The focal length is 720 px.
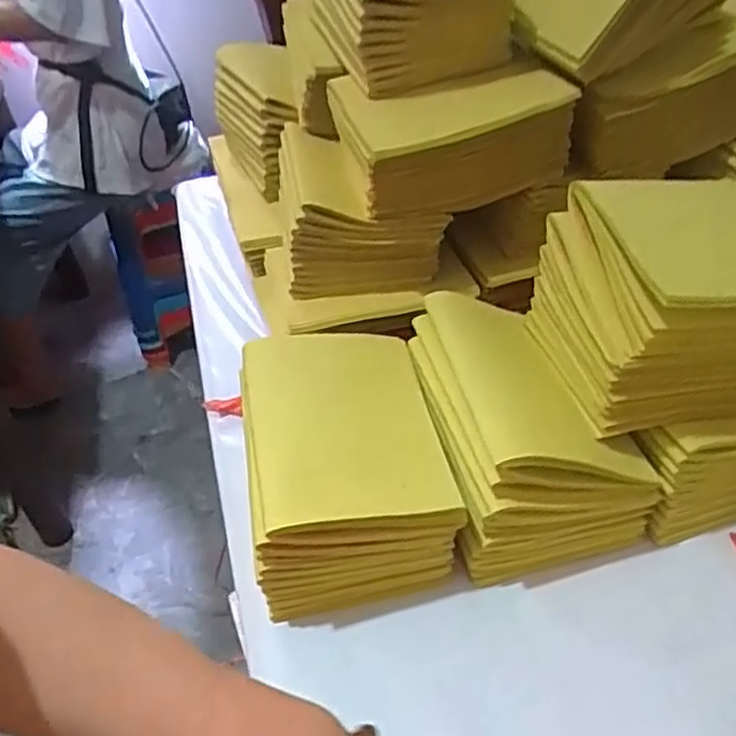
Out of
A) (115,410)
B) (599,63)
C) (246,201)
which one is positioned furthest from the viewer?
(115,410)

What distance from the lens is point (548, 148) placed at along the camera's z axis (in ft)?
1.76

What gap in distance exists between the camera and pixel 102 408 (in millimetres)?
2045

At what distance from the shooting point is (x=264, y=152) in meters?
0.69

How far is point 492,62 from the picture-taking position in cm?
54.5

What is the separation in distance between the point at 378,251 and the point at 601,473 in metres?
0.25

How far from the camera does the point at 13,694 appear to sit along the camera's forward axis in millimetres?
303

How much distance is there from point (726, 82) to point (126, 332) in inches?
77.94

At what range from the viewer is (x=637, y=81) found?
0.52 metres

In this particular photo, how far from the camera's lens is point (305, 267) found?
0.57m

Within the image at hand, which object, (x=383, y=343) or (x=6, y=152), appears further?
(x=6, y=152)

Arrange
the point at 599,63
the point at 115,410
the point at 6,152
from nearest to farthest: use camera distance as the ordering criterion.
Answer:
the point at 599,63, the point at 6,152, the point at 115,410

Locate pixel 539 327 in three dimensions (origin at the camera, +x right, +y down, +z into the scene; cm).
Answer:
(11.9, -2.8, 49.6)

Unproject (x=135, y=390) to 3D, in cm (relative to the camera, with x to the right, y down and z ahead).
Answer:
(-68.2, 6.6, 210.3)

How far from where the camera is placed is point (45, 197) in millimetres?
1601

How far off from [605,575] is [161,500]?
1.45 metres

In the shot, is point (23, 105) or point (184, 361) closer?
point (23, 105)

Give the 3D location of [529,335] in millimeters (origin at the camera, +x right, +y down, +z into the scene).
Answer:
(115, -23, 513)

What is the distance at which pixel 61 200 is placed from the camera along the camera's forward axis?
1.61 metres

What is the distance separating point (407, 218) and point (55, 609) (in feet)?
1.20

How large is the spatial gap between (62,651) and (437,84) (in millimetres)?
460

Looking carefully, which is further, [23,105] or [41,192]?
[23,105]

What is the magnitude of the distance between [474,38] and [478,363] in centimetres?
23.6
